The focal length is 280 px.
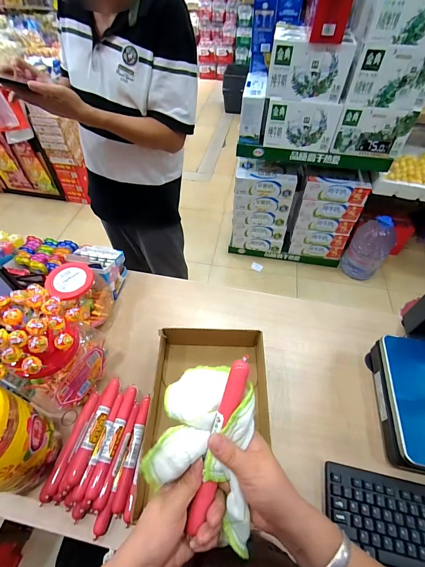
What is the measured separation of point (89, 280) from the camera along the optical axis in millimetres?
657

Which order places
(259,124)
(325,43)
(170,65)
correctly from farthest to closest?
(259,124) → (325,43) → (170,65)

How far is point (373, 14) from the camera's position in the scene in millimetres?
1104

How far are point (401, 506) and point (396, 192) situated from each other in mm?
1514

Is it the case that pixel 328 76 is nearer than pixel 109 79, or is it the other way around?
pixel 109 79

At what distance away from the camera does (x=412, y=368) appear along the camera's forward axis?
0.611m

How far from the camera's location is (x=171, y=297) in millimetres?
810

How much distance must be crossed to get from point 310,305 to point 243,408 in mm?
521

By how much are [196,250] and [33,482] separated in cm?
170.6

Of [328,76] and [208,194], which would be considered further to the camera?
[208,194]

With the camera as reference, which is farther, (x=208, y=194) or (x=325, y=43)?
(x=208, y=194)

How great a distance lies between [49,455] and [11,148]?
252.5 cm

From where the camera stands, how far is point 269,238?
1954 mm

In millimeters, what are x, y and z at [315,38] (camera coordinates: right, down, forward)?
(417, -986, 1149)

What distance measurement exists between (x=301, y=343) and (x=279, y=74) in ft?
4.005

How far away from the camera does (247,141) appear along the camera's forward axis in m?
1.496

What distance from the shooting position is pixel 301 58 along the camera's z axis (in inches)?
47.69

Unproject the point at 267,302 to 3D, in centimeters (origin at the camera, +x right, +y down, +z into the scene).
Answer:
(15.6, 5.3, 81.2)

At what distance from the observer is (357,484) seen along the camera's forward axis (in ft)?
1.749

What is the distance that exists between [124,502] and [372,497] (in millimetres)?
453

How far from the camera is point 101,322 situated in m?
0.713

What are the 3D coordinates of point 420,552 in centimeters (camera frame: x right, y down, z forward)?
(35.3, 45.7, 48.4)

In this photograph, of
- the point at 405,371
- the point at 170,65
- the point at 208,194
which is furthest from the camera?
the point at 208,194
